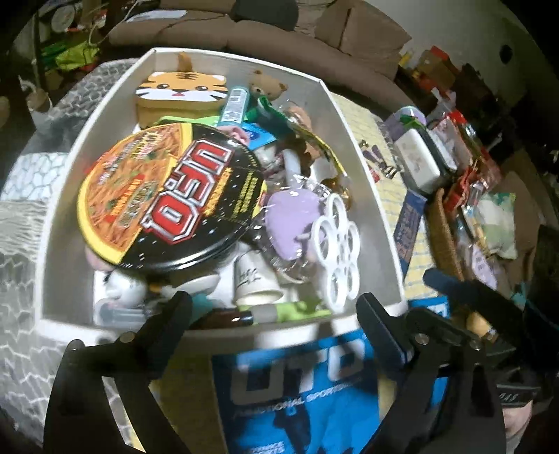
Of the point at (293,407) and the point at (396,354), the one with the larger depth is the point at (293,407).
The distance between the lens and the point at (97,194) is 5.1 inches.
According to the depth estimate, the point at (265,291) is 7.7 inches from the camera.
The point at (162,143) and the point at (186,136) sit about 1.0 inches from each other.
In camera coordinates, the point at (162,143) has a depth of 7.0 inches.
